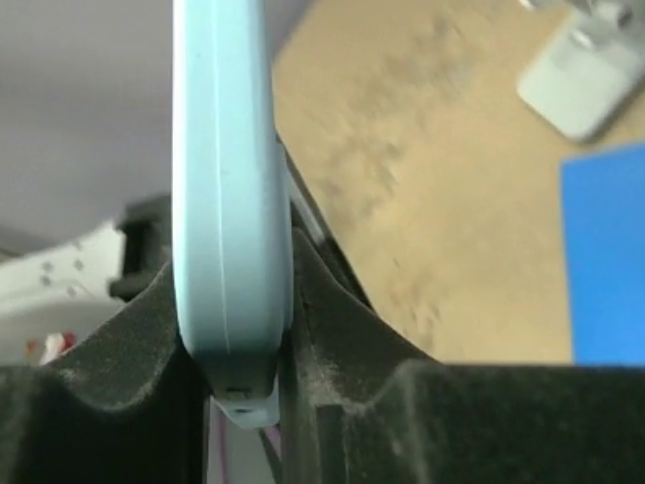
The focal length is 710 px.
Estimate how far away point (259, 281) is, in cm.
8.0
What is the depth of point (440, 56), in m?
0.509
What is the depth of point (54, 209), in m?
0.788
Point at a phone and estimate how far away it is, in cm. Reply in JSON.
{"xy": [230, 126], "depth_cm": 8.4}
